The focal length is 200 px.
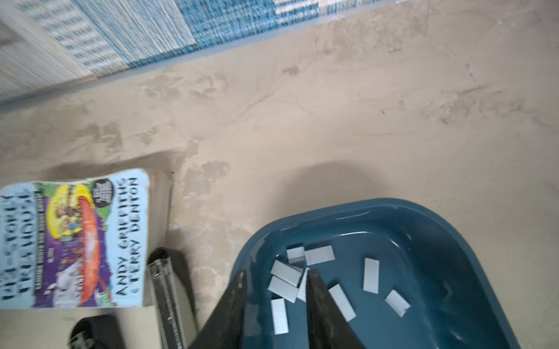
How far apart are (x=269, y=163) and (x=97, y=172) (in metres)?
0.241

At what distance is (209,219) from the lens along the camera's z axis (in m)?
0.226

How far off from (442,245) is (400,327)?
0.081 metres

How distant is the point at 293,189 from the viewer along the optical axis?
0.222 meters

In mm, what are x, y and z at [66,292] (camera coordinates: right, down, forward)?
(-217, 117, 202)

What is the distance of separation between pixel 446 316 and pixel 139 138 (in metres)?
0.379

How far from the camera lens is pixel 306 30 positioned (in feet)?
0.971

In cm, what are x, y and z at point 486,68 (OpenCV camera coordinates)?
(25.0, -11.5, 23.3)

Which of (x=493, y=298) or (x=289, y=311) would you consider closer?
(x=493, y=298)

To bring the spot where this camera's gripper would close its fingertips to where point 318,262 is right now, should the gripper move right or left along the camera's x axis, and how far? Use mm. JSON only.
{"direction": "right", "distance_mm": 41}

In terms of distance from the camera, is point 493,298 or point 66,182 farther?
point 66,182

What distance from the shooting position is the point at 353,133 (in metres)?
0.232

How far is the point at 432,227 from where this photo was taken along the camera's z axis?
137 millimetres

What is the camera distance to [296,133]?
0.244 m

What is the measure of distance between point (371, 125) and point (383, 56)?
0.100m

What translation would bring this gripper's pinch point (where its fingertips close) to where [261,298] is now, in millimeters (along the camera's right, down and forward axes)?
(-13, 58, 86)

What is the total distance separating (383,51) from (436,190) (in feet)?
0.592

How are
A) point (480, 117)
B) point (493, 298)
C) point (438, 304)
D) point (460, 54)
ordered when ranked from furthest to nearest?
1. point (460, 54)
2. point (480, 117)
3. point (438, 304)
4. point (493, 298)

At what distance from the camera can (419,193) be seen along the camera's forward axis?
201 mm

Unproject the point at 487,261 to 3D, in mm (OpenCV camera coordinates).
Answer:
(188, 75, 175)

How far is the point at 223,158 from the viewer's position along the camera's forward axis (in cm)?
24.7

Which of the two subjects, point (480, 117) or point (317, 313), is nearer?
point (317, 313)

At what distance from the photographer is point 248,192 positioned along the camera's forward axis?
22.9cm

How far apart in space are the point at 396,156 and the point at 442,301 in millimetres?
128

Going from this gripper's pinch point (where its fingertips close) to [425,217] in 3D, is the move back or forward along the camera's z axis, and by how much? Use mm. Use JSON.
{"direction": "forward", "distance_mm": 40}

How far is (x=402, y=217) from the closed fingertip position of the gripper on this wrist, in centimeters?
11.4

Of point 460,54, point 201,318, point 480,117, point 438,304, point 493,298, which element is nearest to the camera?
point 493,298
